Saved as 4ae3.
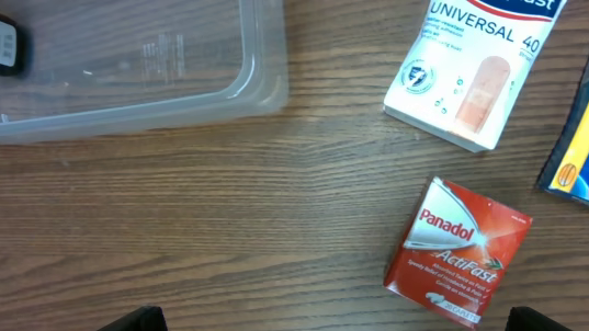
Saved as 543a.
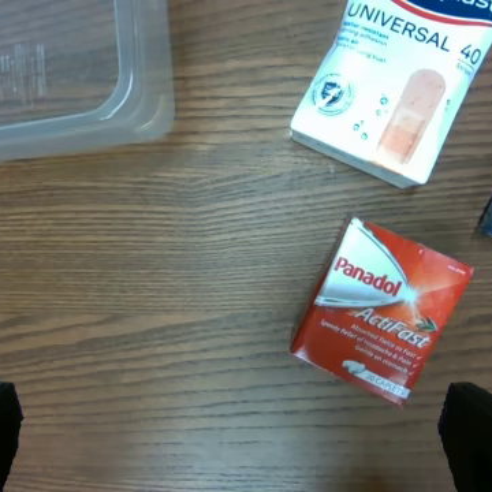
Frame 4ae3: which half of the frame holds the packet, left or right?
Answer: right
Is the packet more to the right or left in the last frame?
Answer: right
